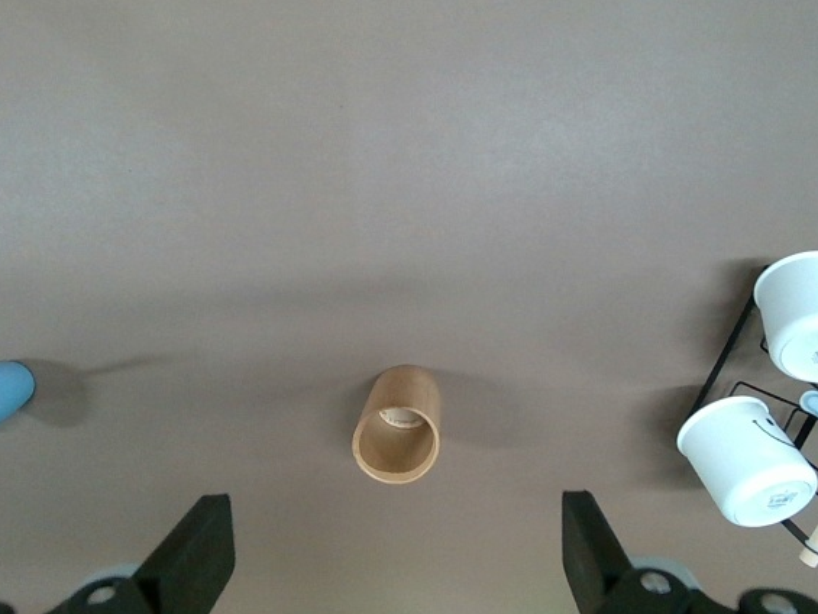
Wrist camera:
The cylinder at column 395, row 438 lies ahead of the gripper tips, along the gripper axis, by 42.3 cm.
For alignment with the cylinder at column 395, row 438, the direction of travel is left.
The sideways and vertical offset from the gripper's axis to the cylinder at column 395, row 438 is 2.8 cm to the left and 14.4 cm down.
